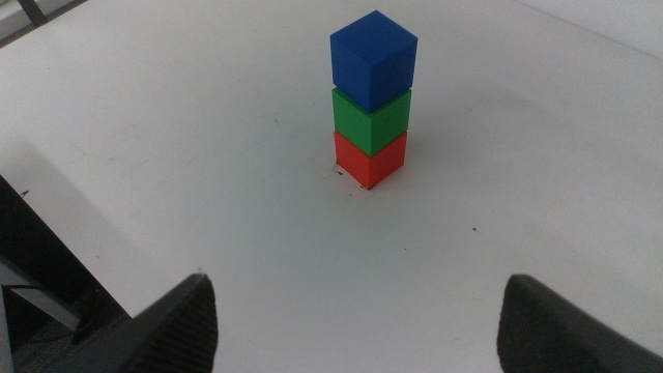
The span of the blue cube from edge to edge is 7.5 centimetres.
